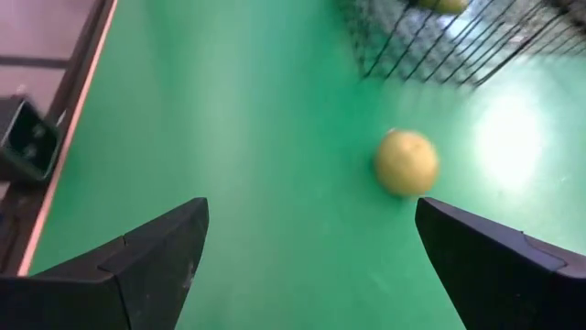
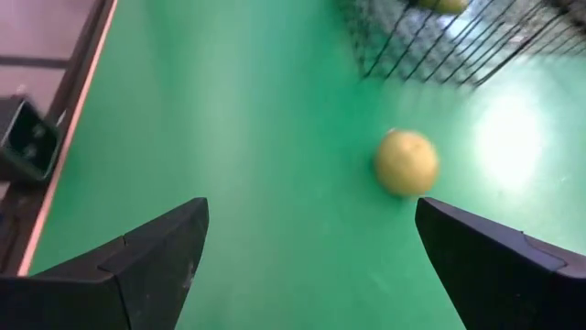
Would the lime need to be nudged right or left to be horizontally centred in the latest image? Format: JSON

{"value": "left"}

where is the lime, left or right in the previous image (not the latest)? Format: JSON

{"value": "right"}

